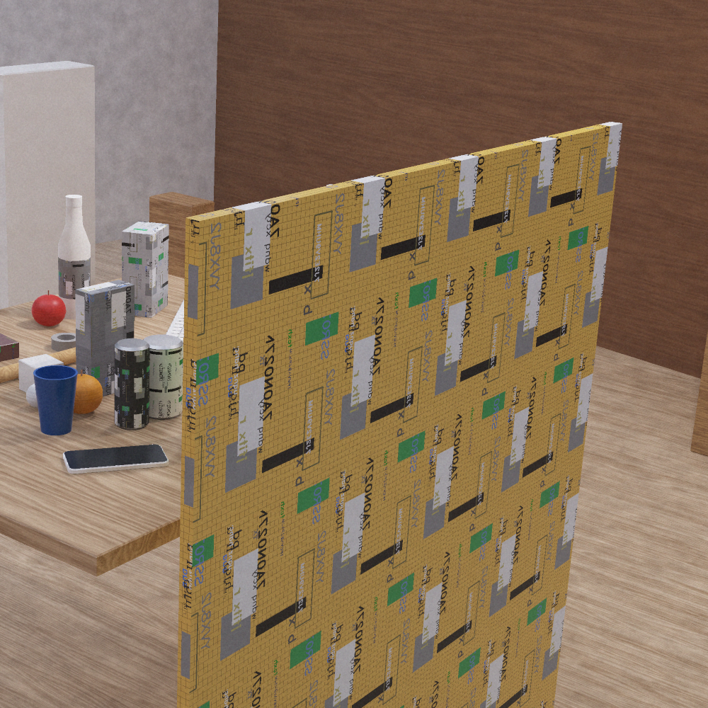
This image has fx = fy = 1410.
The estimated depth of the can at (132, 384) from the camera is 214cm.
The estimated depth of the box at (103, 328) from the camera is 226cm.
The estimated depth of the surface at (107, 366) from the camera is 229cm.
